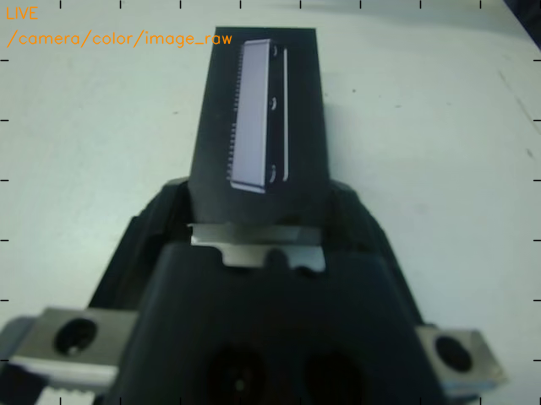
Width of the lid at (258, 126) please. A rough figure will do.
2 inches
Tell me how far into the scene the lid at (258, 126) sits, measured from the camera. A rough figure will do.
4 inches
